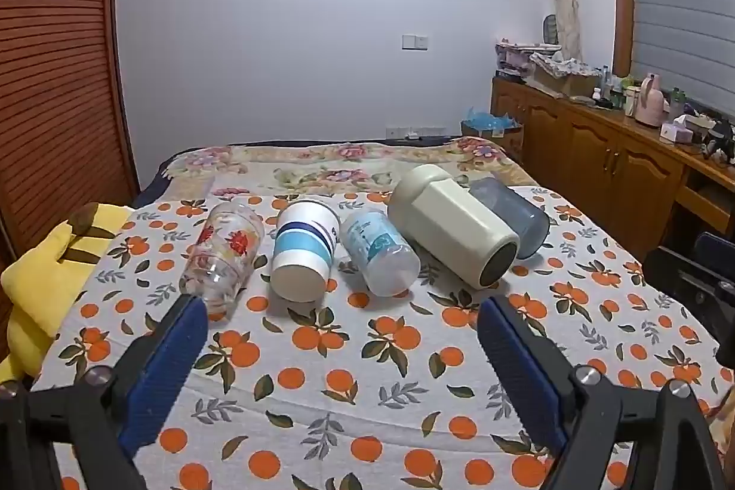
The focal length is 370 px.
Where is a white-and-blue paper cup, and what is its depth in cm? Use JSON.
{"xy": [302, 258], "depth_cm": 31.5}
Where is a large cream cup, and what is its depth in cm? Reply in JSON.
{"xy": [451, 231], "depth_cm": 34.4}
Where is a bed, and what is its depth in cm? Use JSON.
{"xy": [347, 159], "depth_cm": 142.2}
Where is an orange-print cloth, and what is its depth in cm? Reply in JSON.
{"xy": [347, 398], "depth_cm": 24.0}
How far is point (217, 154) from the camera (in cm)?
138.4
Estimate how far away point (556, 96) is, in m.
1.674
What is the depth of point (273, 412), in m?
0.225
